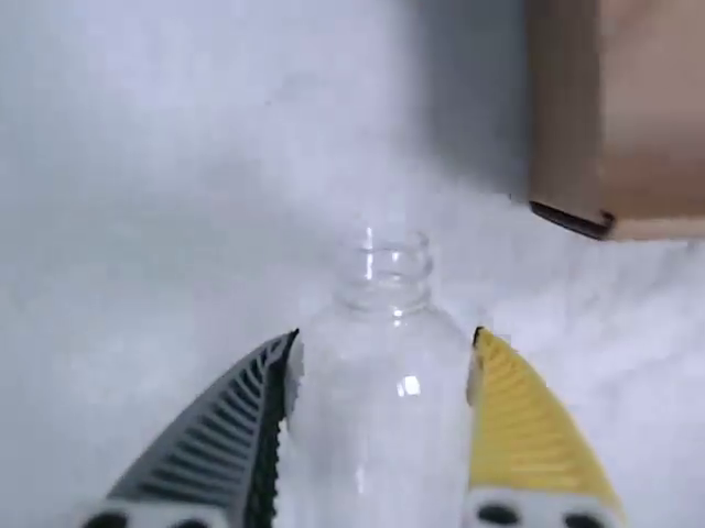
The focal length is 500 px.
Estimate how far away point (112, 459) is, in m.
0.177
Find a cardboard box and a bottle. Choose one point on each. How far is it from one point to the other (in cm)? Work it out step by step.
Cardboard box: pixel (618, 65), depth ≈ 14.6 cm
Bottle: pixel (380, 417), depth ≈ 10.3 cm
Offset in the image plane ≈ 11.5 cm
Depth offset = 14.6 - 10.3 = 4.3 cm
Distance = √(offset in the image plane² + depth offset²) = √(11.5² + 4.3²) = 12.3 cm
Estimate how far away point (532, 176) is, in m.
0.152
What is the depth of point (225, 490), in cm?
8.1
